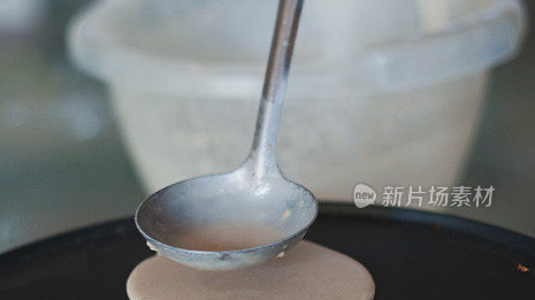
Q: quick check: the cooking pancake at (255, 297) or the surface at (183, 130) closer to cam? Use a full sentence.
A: In this photo, of the cooking pancake at (255, 297) and the surface at (183, 130), the one closer to the camera is the cooking pancake at (255, 297).
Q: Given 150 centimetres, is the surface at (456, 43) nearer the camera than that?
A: Yes
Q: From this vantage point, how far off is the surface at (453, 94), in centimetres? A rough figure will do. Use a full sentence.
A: The camera is separated from the surface at (453, 94) by 89 centimetres.
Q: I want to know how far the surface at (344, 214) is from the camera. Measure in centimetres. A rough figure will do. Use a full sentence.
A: The distance between the lens and the surface at (344, 214) is 78 centimetres.
